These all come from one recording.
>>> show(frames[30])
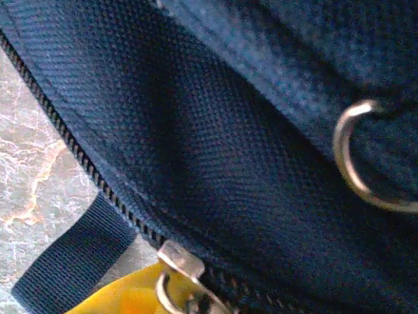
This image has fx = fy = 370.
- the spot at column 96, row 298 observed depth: 7.2 centimeters
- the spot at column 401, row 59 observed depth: 6.4 centimeters
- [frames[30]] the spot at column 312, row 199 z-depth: 7.0 centimeters
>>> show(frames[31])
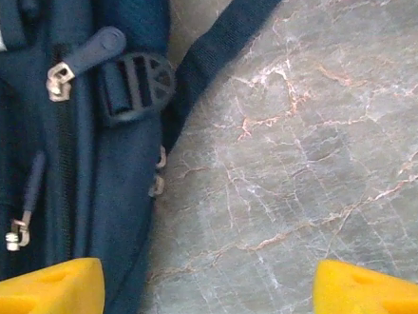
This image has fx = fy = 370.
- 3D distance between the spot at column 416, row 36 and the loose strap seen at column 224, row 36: 10.6 centimeters
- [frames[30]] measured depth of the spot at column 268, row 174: 7.2 centimeters
